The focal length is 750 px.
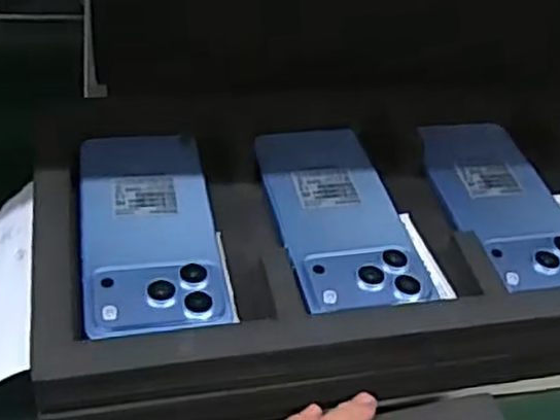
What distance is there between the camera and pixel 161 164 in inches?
18.07

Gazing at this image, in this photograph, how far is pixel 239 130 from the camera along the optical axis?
0.48 m

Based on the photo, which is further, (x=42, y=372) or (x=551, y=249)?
(x=551, y=249)

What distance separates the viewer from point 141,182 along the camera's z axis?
1.456 ft

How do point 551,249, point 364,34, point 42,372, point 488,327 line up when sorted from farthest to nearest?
point 364,34 → point 551,249 → point 488,327 → point 42,372

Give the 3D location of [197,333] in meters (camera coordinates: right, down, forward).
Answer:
(-0.039, 0.058, 0.352)

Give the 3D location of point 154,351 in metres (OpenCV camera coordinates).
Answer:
(-0.058, 0.065, 0.345)

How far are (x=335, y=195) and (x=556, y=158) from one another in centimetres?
16.9

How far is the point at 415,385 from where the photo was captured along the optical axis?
0.41m

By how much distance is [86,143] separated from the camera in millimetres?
460

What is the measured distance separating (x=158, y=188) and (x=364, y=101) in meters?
0.15

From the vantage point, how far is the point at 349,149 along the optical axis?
0.49m

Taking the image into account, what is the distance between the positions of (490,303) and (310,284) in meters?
0.10

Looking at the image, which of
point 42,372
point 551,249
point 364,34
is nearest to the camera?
point 42,372

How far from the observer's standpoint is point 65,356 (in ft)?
1.11

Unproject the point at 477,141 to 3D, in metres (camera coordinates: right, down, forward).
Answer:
(0.134, -0.046, 0.505)

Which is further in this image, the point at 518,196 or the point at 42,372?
the point at 518,196

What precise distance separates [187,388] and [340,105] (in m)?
0.23

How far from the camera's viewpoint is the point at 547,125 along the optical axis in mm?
525

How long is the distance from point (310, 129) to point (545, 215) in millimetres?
160

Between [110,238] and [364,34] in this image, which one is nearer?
[110,238]

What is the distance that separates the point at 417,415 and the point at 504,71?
0.839ft

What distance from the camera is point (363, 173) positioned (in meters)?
0.48
